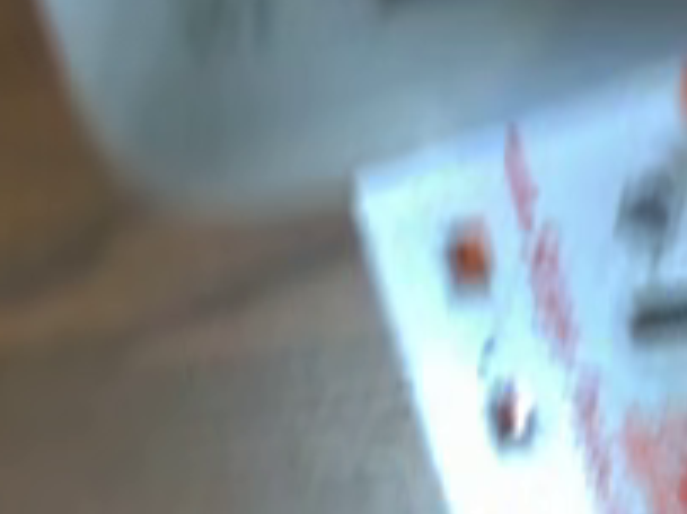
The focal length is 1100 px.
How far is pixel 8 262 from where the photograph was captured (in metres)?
0.19

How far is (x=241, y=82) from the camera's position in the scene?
100mm

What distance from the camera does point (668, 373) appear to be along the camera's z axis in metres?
0.13

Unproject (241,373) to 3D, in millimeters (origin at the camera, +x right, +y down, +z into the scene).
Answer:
(-17, 19, 184)

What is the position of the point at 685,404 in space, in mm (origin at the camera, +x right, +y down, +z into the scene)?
(42, 18, 133)

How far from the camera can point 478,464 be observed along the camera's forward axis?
146mm

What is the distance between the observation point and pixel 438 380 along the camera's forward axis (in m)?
0.14

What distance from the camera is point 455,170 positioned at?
0.13 m

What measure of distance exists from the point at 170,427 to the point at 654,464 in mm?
90

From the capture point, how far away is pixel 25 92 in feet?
0.59

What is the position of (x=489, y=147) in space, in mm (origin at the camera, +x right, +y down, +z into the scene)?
(17, -13, 128)

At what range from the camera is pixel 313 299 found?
0.17 m

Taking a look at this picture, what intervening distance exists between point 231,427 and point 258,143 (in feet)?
0.32

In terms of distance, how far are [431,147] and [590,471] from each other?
0.196 feet

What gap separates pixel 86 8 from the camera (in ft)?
0.34
